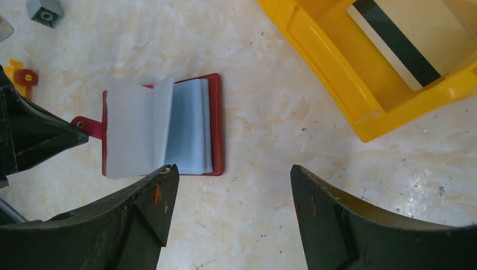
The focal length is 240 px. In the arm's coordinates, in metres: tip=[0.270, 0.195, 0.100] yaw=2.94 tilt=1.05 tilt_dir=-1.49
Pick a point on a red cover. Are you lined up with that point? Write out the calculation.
Red cover: pixel (214, 78)
Spot straight below the gripper: (272, 168)
Error right in the picture ~ -0.055 m
Error up in the picture ~ 0.090 m
Picture right, in the arm's axes = (cos(yaw), sin(yaw)) = (cos(2.94), sin(2.94)) = (-0.980, 0.200)
Picture up, in the arm's axes = (-sin(yaw), cos(yaw)) = (-0.200, -0.980)
Move = error right * picture right + error up * picture up = -0.055 * (-0.980, 0.200) + 0.090 * (-0.200, -0.980) = (0.036, -0.099) m
Target = tip + move = (0.270, 0.195) + (0.036, -0.099) = (0.306, 0.096) m
Length of the move = sqrt(0.036**2 + (-0.099)**2) = 0.105 m
Lined up (within 0.02 m)? 0.105 >= 0.02, so no
